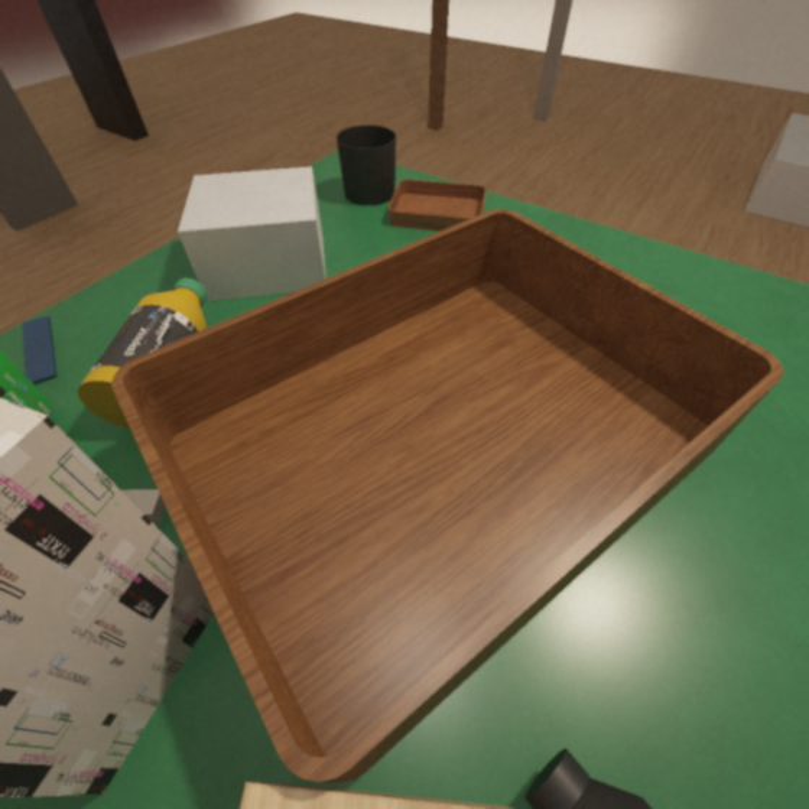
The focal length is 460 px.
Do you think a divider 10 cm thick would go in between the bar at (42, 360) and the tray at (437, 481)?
yes

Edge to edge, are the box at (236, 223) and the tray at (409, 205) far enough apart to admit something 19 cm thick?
no

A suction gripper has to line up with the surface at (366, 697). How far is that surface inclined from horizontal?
0°

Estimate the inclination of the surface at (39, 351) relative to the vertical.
90°

